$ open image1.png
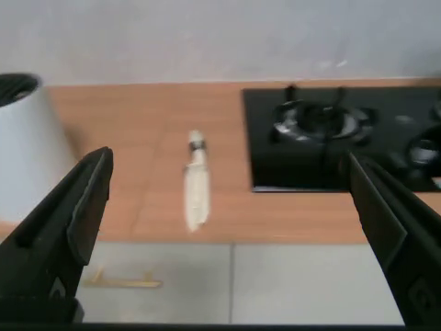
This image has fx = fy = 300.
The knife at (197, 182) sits 53.2 cm from the camera.
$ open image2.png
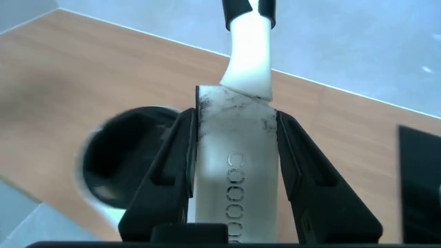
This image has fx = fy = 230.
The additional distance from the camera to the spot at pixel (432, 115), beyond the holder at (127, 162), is 25.7 cm.
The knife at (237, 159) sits 12.4 cm from the camera.
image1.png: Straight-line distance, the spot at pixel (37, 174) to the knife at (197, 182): 25.6 cm.
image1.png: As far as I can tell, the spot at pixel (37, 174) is 44.4 cm from the camera.
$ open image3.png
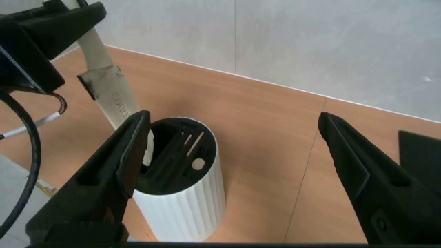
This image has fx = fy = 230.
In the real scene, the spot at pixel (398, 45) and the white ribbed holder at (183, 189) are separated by 56.8 cm, point to point.
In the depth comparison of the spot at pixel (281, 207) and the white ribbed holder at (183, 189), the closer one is the white ribbed holder at (183, 189).
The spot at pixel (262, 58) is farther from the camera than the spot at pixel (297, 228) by 25.4 cm.
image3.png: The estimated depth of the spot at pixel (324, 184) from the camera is 51.6 cm.
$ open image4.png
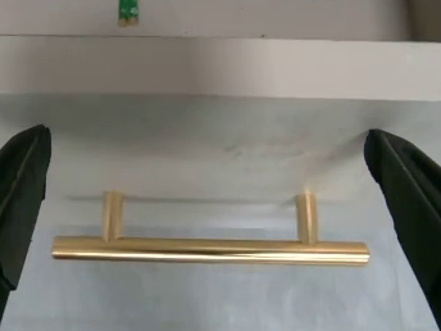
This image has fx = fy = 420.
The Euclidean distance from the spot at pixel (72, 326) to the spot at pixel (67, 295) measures 4.7 cm.
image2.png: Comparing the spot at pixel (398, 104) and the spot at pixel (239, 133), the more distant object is the spot at pixel (398, 104).
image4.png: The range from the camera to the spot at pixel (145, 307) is 65.6 cm.
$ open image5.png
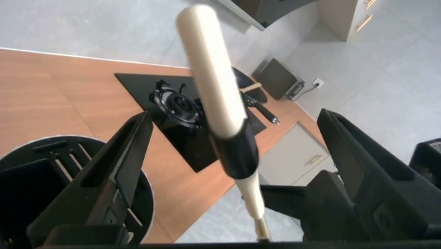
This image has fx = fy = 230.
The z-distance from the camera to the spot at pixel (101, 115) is 55.0 cm.
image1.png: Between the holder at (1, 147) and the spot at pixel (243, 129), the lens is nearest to the holder at (1, 147).
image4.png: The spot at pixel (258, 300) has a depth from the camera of 67.0 cm.
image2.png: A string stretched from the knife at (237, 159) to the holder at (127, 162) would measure 20.9 cm.
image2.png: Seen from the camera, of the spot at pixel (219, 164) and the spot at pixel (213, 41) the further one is the spot at pixel (213, 41).
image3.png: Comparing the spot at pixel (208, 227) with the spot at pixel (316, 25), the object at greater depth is the spot at pixel (316, 25).
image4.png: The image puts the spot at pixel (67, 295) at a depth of 65.5 cm.
